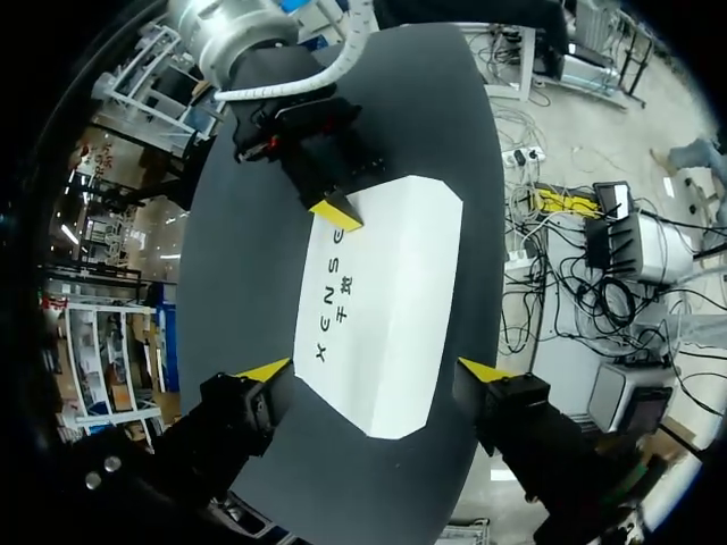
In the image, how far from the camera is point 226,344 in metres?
0.376

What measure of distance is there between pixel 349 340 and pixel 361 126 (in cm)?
30.5

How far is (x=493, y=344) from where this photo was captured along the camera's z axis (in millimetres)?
218

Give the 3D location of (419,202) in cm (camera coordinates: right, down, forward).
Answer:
(3.2, -5.4, 15.9)

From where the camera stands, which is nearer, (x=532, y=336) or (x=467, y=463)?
(x=467, y=463)

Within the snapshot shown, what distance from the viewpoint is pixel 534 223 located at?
31.26 inches

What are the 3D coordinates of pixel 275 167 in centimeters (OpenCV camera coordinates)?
(-17.6, -20.2, 36.9)

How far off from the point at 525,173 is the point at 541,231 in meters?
0.290

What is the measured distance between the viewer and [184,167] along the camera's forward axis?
113.0 centimetres

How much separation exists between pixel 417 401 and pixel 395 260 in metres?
0.102

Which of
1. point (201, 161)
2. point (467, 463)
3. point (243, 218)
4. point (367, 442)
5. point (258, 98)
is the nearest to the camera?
point (258, 98)

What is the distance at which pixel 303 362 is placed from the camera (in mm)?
230

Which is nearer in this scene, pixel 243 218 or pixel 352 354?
pixel 352 354

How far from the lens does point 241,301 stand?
364mm

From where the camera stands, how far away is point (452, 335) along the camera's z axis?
9.29 inches

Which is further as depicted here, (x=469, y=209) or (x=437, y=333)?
(x=469, y=209)

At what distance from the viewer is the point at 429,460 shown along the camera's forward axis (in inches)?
8.85

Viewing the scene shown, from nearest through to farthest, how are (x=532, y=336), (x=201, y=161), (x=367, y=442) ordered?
(x=367, y=442)
(x=532, y=336)
(x=201, y=161)

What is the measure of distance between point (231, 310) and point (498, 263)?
16.53 inches

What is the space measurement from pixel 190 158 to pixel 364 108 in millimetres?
1602

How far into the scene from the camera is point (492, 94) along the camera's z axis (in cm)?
93.1

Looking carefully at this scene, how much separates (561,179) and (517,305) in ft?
2.091

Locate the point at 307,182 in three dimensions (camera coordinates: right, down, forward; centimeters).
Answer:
(-4.9, -7.3, 16.2)
